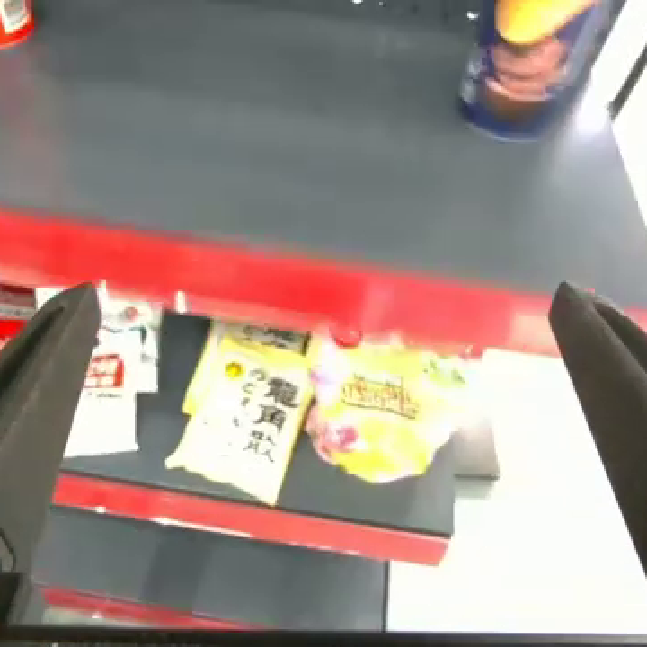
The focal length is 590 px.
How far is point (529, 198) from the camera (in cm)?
37.6
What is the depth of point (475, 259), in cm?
33.6
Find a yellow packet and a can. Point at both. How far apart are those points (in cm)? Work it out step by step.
Yellow packet: at (236, 446), depth ≈ 68.9 cm
Can: at (536, 33), depth ≈ 35.8 cm
Offset in the image plane ≈ 38.1 cm
Depth offset = 68.9 − 35.8 = 33.1 cm
Total distance = √(offset in the image plane² + depth offset²) = √(38.1² + 33.1²) = 50.5 cm
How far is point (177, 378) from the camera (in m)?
0.754
